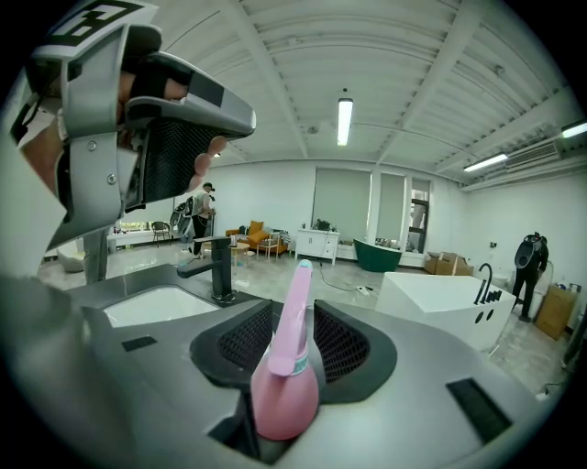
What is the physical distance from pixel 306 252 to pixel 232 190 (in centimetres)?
315.3

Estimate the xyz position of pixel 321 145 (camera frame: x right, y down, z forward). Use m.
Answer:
(0.674, -2.144, 2.971)

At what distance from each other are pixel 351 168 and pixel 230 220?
13.206 ft

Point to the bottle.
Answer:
(286, 380)

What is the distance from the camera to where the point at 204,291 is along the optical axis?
428 millimetres

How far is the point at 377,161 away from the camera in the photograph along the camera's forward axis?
114.77 inches

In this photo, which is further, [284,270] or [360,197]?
[360,197]

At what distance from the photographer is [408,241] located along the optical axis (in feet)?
11.03

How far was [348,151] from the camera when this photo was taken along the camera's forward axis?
120.60 inches

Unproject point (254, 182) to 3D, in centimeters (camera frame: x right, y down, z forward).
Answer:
(-120.8, -158.7, 405.5)

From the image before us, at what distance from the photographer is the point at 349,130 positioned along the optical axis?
223.6 centimetres

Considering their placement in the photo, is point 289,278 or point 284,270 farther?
point 284,270

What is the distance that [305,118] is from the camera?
6.789 feet

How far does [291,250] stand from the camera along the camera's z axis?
3863 mm

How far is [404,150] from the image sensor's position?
93.51 inches

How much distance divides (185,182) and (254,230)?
3949 millimetres

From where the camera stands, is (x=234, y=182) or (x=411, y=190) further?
(x=234, y=182)

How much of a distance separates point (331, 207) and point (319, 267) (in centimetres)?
172.5
